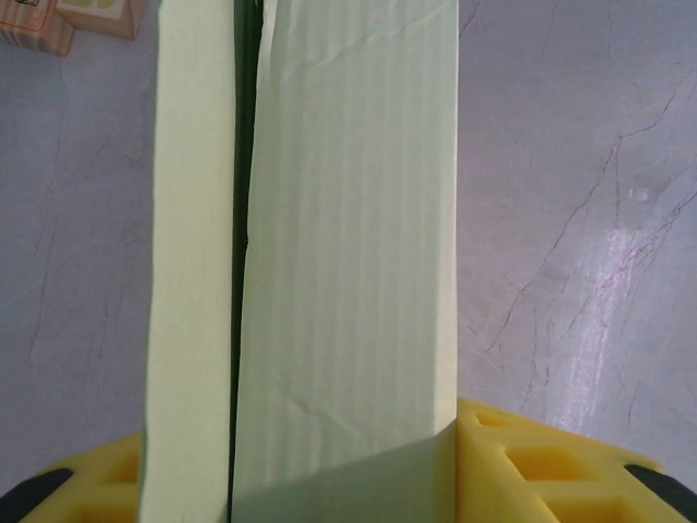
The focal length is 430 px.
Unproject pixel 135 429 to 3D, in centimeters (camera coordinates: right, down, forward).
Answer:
(-8.9, 7.1, 18.2)

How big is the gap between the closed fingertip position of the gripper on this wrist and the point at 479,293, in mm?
103

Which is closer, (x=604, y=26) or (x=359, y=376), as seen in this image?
(x=359, y=376)

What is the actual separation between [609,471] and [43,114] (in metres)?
0.24

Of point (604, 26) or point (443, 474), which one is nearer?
point (443, 474)

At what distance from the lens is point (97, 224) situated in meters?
0.19

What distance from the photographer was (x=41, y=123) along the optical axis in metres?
0.20

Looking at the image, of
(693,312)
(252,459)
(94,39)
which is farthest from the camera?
(94,39)

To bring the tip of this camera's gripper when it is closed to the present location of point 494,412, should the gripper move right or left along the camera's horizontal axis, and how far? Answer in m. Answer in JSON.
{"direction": "right", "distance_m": 0.029}

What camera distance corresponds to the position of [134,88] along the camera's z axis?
0.19m

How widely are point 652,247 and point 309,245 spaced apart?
0.550ft

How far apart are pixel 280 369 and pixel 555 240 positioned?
148 mm

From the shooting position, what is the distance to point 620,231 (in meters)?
0.17

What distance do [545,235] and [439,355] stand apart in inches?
5.07

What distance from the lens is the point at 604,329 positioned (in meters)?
0.17

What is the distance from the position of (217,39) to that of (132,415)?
17.0 cm

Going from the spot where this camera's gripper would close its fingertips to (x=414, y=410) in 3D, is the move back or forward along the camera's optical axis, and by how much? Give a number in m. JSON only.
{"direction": "back", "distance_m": 0.024}

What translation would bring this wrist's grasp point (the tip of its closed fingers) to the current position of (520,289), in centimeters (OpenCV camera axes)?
(7.2, -2.4, 8.3)

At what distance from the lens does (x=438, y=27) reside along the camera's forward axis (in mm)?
77

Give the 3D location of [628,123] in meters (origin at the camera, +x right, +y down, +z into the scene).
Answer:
(0.120, -0.058, 0.178)

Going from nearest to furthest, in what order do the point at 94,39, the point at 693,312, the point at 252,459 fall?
the point at 252,459
the point at 693,312
the point at 94,39

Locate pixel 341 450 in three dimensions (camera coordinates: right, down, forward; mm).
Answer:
(0, 30, 68)

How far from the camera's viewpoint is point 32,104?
0.20m

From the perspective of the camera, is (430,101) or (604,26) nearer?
(430,101)

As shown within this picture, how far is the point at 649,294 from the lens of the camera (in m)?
0.17

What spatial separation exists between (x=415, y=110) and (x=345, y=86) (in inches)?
0.50

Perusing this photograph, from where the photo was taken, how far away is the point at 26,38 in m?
0.19
